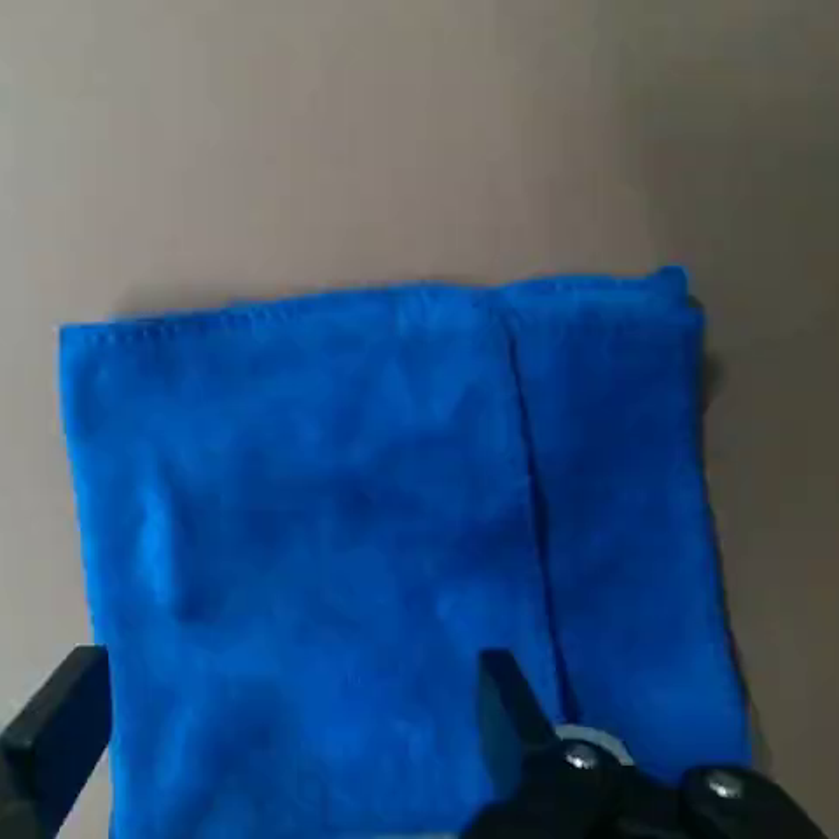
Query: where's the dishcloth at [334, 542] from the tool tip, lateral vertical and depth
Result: 0.9 centimeters to the right, 2.1 centimeters up and 2.1 centimeters forward
